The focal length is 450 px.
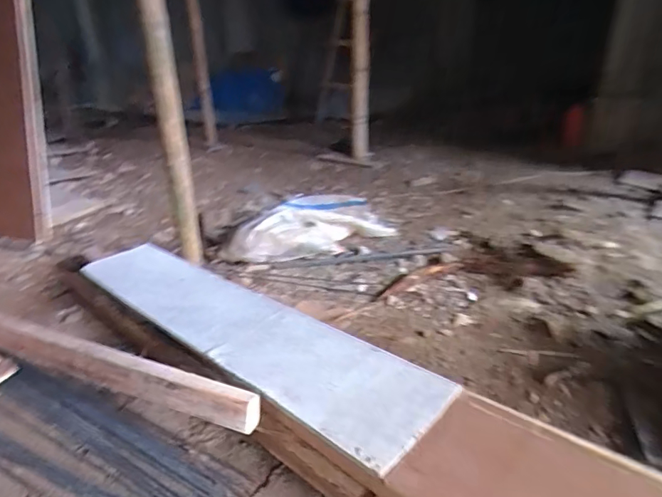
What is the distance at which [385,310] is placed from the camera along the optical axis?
4.543ft

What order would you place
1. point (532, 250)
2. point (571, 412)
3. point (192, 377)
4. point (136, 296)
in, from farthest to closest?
point (532, 250), point (136, 296), point (571, 412), point (192, 377)

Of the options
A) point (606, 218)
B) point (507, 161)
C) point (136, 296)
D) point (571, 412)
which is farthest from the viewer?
point (507, 161)

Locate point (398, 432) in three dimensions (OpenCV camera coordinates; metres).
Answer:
(0.109, 0.299, 0.752)

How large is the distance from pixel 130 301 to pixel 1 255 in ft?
2.991

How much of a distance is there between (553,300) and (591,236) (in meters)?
0.392

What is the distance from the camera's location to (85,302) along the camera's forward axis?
4.810 feet

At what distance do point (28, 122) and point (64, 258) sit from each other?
0.590 m

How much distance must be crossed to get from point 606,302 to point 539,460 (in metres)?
0.720

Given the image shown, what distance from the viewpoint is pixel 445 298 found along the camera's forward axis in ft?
4.616

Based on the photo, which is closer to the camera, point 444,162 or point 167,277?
point 167,277

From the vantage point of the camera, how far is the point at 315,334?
3.387 ft

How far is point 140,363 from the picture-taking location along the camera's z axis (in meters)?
0.837

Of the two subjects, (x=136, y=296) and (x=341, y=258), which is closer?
(x=136, y=296)

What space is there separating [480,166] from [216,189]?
1394 mm

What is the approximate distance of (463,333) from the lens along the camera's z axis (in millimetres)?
1236

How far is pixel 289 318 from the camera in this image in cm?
108.4

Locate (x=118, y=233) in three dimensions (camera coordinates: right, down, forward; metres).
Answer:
(-0.956, -0.066, 1.971)

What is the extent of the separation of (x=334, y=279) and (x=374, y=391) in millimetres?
741

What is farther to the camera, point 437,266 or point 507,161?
point 507,161

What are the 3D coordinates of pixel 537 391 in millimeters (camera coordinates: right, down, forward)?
(437, 303, 993)

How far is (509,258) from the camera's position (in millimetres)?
1499

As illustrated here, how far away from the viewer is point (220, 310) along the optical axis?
1112mm
